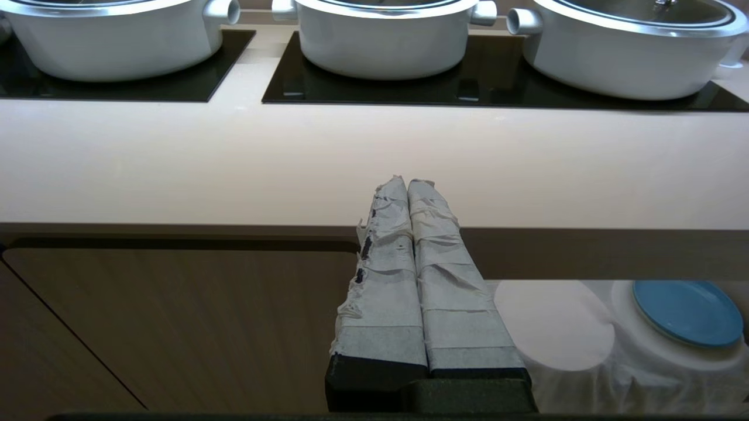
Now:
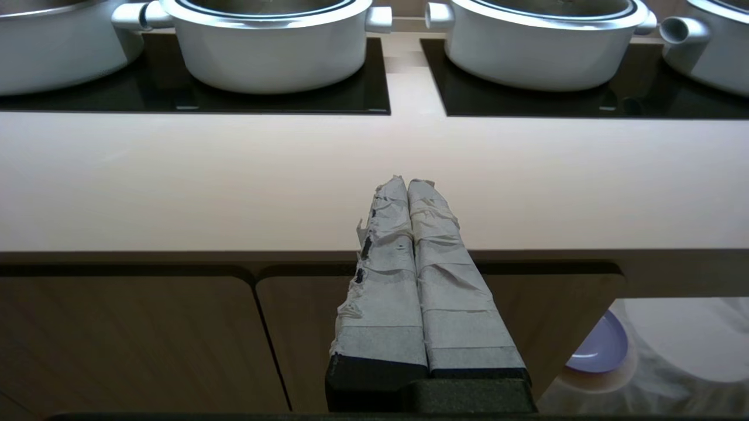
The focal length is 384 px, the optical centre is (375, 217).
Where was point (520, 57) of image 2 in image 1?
[344, 47]
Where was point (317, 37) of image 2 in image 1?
[133, 27]
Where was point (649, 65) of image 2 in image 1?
[512, 58]
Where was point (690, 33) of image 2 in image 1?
[521, 23]
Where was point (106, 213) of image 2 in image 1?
out of view
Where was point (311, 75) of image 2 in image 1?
[137, 65]
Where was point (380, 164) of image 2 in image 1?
[161, 148]
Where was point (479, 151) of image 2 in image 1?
[268, 137]
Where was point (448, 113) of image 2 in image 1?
[266, 102]
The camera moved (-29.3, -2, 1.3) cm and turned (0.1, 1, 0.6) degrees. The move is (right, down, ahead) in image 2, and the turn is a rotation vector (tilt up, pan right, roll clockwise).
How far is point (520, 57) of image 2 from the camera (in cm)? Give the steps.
In image 1: (344, 47)
Lens distortion: small
With the camera's turn undone = (344, 47) rotated by (-0.1, -1, -0.6) degrees = (335, 48)
Disparity in x = 335 - 520 = -185 px
Pixels from centre = 335 - 375 = -40 px
Depth = (focal length * move right - pixels from centre * move ahead) / disparity = (384 * (-29.3) - (-40) * 1.3) / (-185) = (-11251.2 - (-52)) / (-185) = -11199.2 / (-185) = 60.5 cm
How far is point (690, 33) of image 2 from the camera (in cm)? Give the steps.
In image 1: (521, 23)
Lens distortion: small
With the camera's turn undone = (521, 23) rotated by (-0.1, -1, -0.6) degrees = (511, 24)
Disparity in x = 511 - 690 = -179 px
Pixels from centre = 511 - 375 = 136 px
Depth = (focal length * move right - pixels from centre * move ahead) / disparity = (384 * (-29.3) - 136 * 1.3) / (-179) = (-11251.2 - 176.8) / (-179) = -11428 / (-179) = 63.8 cm
